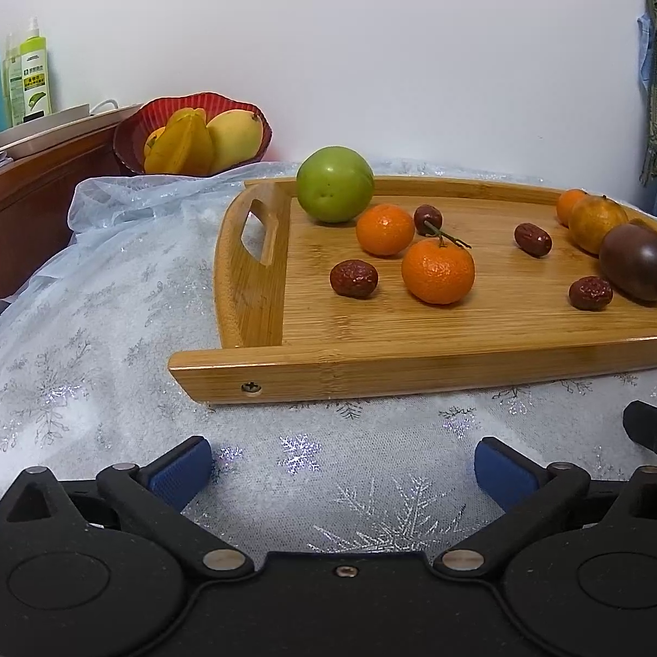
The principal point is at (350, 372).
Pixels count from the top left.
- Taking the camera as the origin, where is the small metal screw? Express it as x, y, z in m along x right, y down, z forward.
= [-0.038, 0.018, 0.160]
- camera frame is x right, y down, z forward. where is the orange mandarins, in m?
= [0.047, -0.037, 0.202]
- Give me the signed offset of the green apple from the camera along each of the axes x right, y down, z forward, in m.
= [-0.008, -0.112, 0.271]
